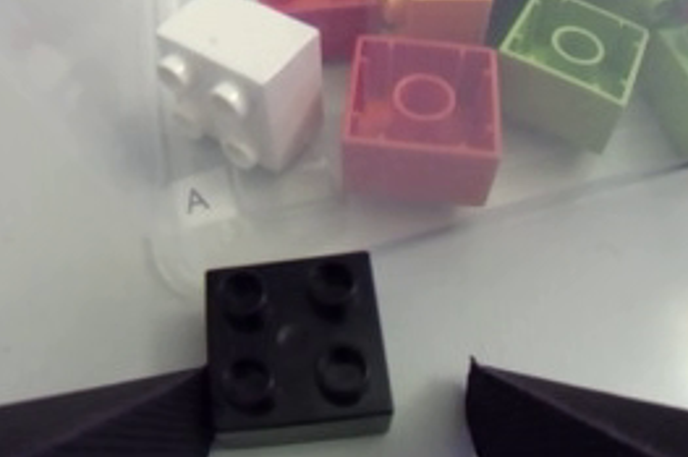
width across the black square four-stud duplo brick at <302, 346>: 3.1 cm
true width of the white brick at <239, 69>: 3.9 cm
